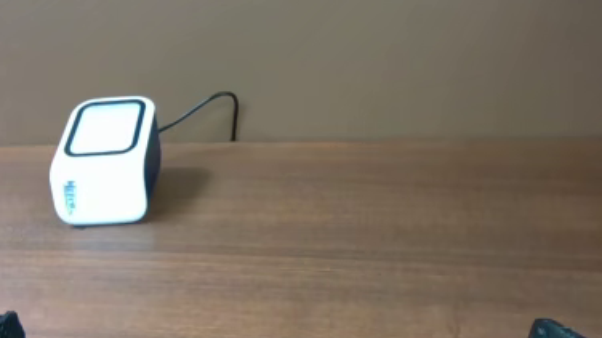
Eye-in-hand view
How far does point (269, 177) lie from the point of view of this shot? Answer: ~0.555 metres
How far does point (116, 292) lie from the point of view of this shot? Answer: ~0.398 metres
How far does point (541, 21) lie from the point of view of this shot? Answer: ~0.551 metres
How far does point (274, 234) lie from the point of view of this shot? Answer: ~0.458 metres
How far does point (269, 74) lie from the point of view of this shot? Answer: ~0.600 metres
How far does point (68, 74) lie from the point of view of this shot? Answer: ~0.618 metres
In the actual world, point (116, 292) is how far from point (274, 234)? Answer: ~0.139 metres
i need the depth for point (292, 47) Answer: ~0.582 metres
